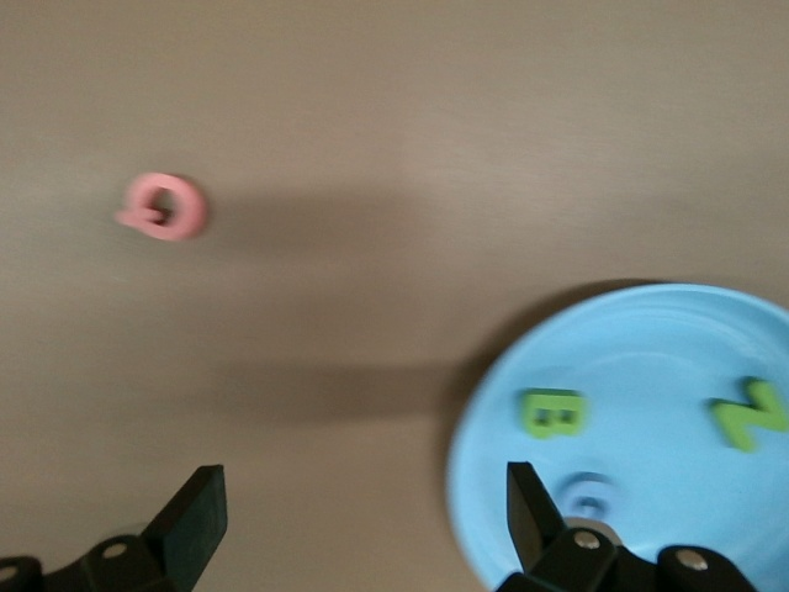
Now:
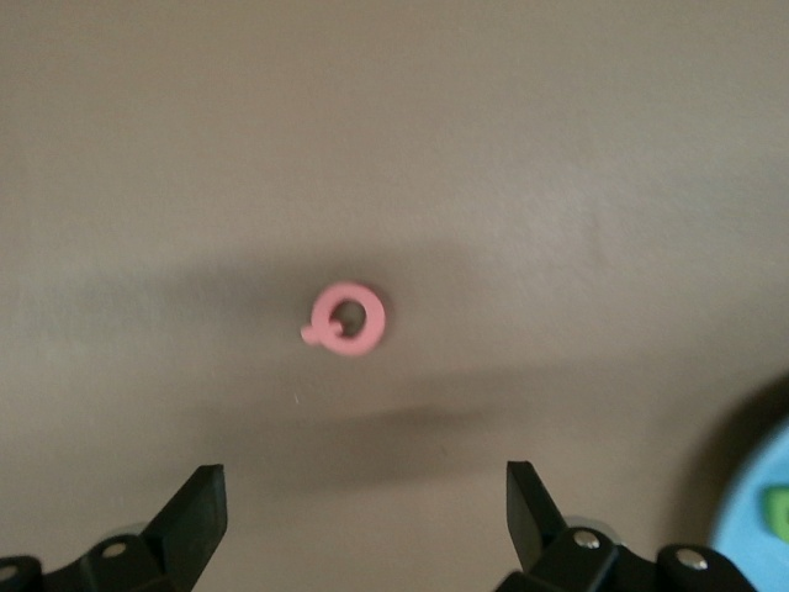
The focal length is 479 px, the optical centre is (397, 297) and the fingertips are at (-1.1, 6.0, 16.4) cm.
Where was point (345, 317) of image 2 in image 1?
[162, 206]
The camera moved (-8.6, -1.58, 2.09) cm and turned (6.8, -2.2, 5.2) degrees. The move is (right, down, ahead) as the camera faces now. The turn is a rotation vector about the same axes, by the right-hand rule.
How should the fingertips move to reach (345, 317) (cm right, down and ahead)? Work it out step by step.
In image 1: (162, 206)
Lens distortion: small
With the camera's turn undone = (162, 206) rotated by (-6.8, 2.2, -5.2) degrees = (183, 285)
Shift in x = 183 - 345 = -162 px
Pixels from centre = 183 - 397 = -214 px
Depth = (focal length * move right - pixels from centre * move ahead) / shift = (479 * (-8.6) - (-214) * 2.09) / (-162) = (-4119.4 - (-447.26)) / (-162) = -3672.14 / (-162) = 22.7 cm
Right of the camera = (x - centre x) * depth / focal length = (345 - 397) * 22.7 / 479 = -2.5 cm
Down from the camera = (y - centre y) * depth / focal length = (317 - 297) * 22.7 / 479 = 0.9 cm
Offset = (right, down, depth) - fingertips = (-2.5, 0.9, 22.7) - (-1.1, 6.0, 16.4) = (-1.4, -5.1, 6.3) cm
Between the fingers? no
